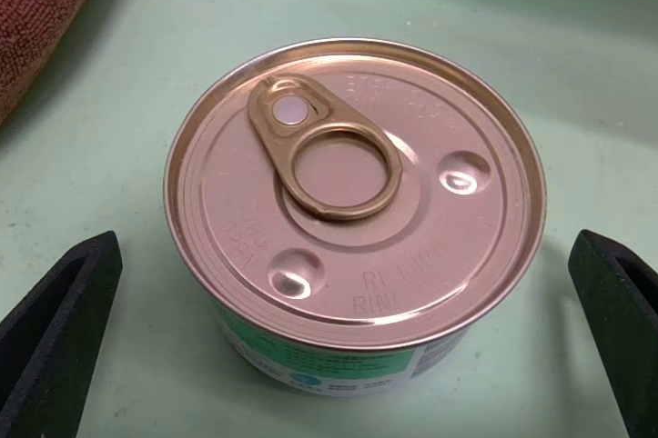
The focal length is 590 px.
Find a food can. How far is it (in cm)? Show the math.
Position in the image: (358, 186)
Opposite edges: (207, 288), (517, 116)
Apparent span = sqrt((517 - 207)^2 + (288 - 116)^2) = 355 px
Real span: about 6.4 cm
Distance from the camera = focal length * real span / apparent span = 590 * 6.4 / 355 = 10.6 cm
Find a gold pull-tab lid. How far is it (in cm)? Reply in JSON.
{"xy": [298, 114], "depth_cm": 10.9}
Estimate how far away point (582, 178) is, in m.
0.148
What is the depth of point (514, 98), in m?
0.159
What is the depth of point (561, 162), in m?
0.150
